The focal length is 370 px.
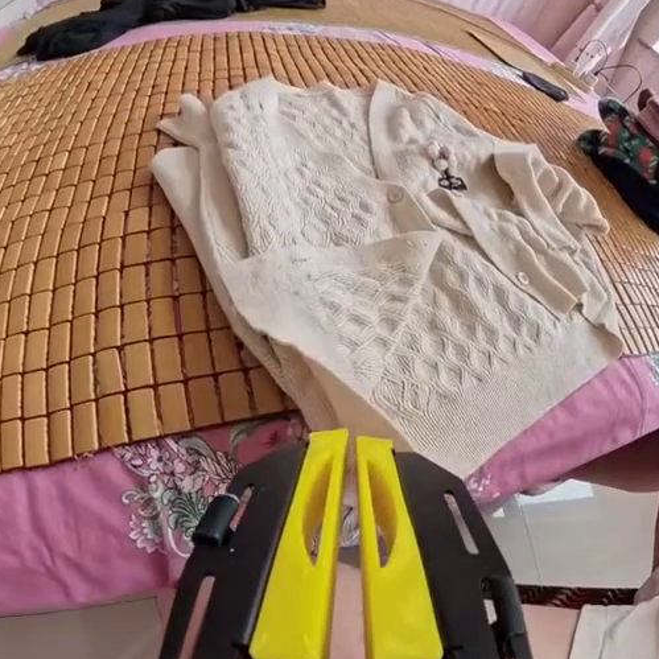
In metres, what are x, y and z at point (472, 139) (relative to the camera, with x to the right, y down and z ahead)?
(0.220, -0.322, 0.557)

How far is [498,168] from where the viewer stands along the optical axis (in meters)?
0.497

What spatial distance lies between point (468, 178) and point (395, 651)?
0.557 metres

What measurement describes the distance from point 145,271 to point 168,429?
156 millimetres

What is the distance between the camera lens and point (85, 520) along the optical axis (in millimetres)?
221

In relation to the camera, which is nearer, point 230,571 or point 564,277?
point 230,571

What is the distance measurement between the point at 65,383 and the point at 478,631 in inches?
12.98

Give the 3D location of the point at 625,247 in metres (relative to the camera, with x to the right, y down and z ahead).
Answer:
(0.531, -0.188, 0.560)

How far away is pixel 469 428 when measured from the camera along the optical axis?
0.307m

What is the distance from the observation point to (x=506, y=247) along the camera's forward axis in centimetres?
44.0

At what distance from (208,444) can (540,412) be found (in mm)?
316

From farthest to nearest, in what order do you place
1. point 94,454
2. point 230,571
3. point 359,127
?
point 359,127 → point 94,454 → point 230,571

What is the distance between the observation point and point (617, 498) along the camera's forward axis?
2.966 feet

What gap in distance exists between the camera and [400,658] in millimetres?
46

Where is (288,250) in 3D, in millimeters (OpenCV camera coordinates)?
(-37, -73, 345)

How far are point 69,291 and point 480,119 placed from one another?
73.5 cm

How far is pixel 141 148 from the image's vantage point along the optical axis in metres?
0.427

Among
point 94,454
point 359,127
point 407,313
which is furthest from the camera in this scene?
point 359,127

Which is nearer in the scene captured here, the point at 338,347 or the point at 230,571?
the point at 230,571

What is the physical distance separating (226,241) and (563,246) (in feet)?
1.443

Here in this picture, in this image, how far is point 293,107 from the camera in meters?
0.501

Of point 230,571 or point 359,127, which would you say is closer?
point 230,571

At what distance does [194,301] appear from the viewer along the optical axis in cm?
32.3
